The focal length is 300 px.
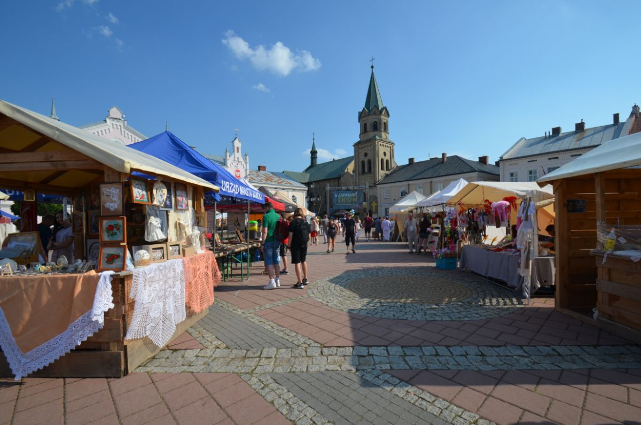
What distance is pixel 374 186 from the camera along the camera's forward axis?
49062 millimetres

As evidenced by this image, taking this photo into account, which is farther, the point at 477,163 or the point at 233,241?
the point at 477,163

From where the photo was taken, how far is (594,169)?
376 centimetres

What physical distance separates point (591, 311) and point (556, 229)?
4.38 ft

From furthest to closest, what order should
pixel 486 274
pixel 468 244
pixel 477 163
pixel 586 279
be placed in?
pixel 477 163 → pixel 468 244 → pixel 486 274 → pixel 586 279

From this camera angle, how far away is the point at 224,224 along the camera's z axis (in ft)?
54.9

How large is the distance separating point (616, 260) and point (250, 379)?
4.60 meters

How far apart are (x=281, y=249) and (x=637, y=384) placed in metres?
6.20

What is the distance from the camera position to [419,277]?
7180 millimetres

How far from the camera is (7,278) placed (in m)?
2.83

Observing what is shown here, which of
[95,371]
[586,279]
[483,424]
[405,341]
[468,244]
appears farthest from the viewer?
[468,244]

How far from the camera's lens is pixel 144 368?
9.98 ft

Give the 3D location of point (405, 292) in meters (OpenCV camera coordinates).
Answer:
(1.65, 1.56, 5.77)

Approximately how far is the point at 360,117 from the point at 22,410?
5537 centimetres

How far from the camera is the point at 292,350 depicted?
3.37m

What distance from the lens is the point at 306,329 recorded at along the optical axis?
157 inches

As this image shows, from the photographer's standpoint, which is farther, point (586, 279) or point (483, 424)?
point (586, 279)

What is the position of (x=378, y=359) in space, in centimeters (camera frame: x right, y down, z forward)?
(62, 155, 312)

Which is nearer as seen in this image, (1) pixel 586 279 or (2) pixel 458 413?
(2) pixel 458 413

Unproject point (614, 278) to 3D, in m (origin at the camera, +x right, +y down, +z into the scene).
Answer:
(3.76, 0.84, 3.79)

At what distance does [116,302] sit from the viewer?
293cm

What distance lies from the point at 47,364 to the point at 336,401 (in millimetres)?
2707

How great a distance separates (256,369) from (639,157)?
4.59 metres
